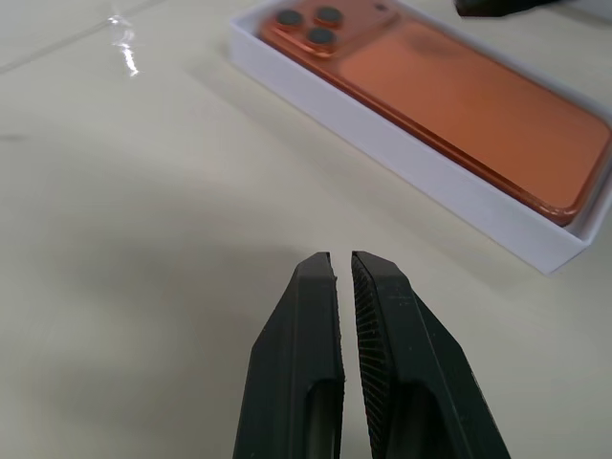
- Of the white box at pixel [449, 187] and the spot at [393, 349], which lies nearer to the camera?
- The spot at [393, 349]
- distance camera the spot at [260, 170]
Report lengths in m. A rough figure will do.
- 0.16 meters
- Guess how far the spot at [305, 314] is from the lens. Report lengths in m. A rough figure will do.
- 0.07 meters
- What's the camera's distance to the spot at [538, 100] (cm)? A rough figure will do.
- 17 centimeters
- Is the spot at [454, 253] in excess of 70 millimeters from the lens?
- Yep
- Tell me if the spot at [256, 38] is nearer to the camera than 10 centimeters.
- Nope
